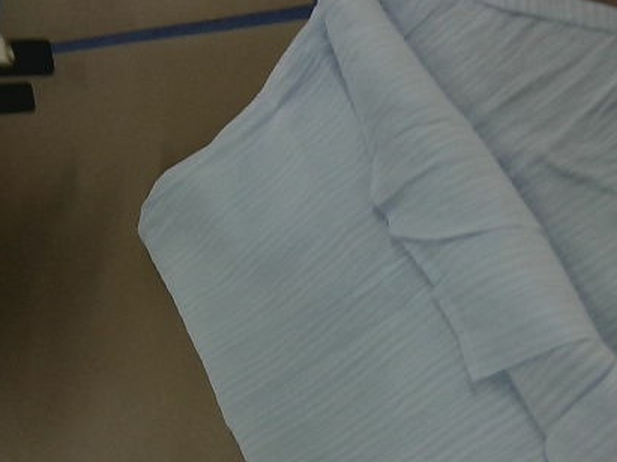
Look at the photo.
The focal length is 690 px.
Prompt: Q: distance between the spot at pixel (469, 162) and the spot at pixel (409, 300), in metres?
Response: About 0.088 metres.

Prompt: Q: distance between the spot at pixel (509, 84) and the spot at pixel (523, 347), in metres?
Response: About 0.144 metres.

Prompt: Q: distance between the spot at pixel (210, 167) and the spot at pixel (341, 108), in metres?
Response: About 0.110 metres.

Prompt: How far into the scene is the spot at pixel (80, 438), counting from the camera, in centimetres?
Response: The spot at pixel (80, 438) sits about 56.5 centimetres away.

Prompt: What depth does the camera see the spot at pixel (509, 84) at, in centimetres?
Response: I'd estimate 38.9 centimetres.

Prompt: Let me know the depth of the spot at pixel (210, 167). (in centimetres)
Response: The camera is 49.7 centimetres from the spot at pixel (210, 167).

